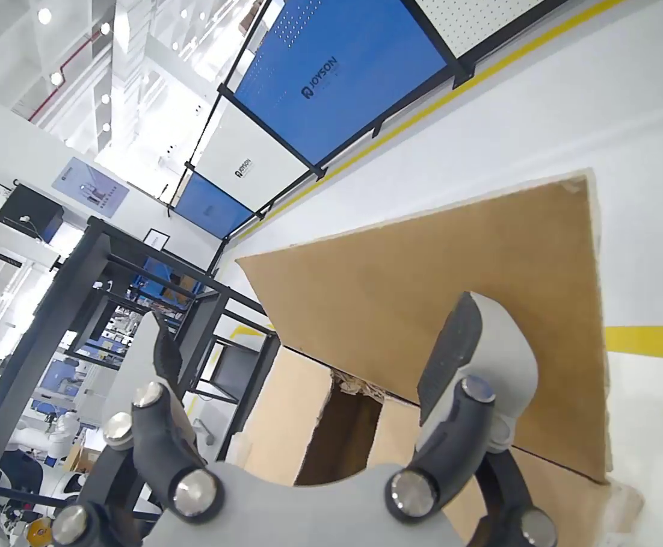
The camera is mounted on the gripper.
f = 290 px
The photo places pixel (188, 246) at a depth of 3.3 m.
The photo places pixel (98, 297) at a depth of 1.2 m.
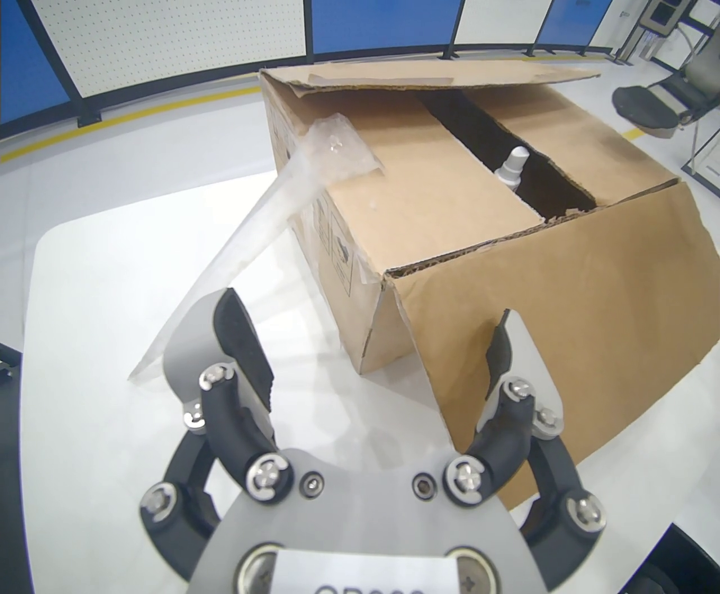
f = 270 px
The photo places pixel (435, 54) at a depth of 2.3 m.
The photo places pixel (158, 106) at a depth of 1.5 m.
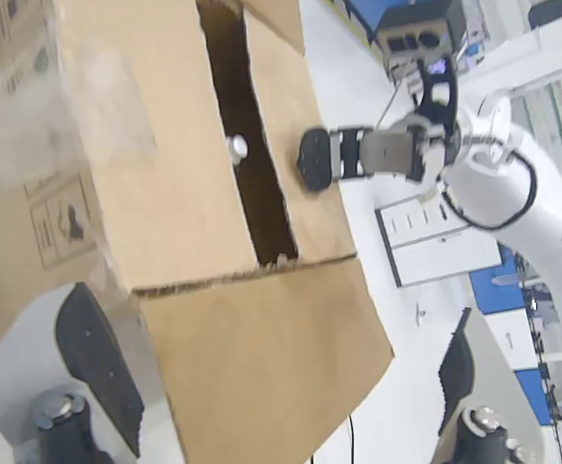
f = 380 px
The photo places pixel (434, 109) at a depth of 0.4 m.
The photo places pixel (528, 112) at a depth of 5.8 m.
